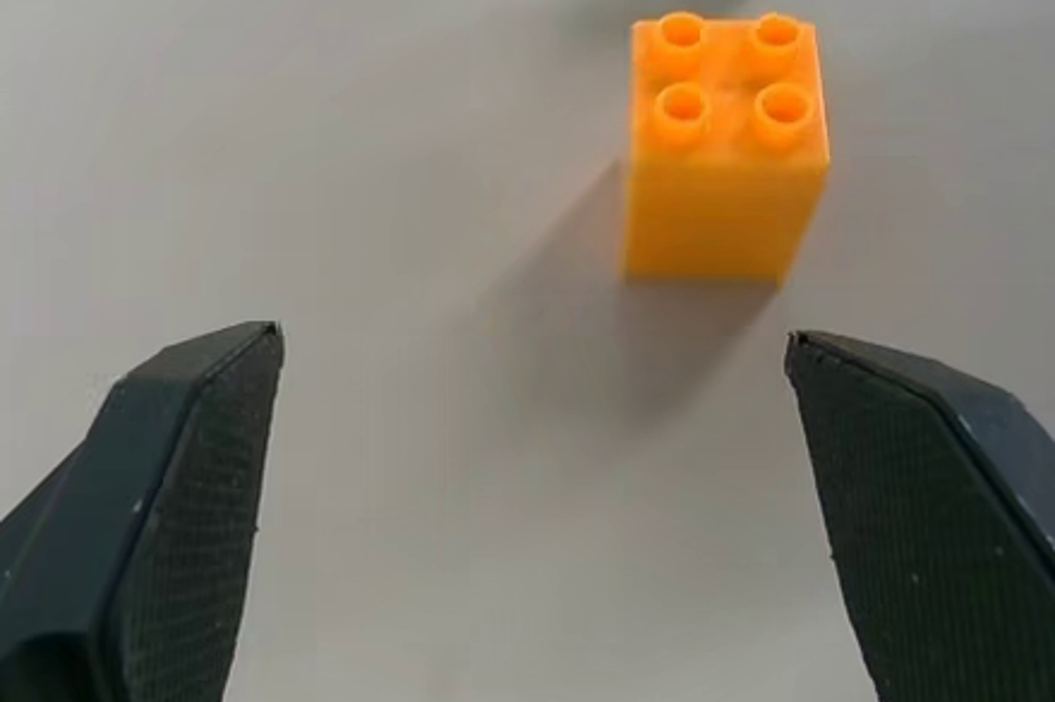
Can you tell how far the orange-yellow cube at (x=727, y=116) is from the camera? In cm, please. 16.1 cm
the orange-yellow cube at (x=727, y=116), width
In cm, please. 3.2 cm
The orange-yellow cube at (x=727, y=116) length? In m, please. 0.047 m
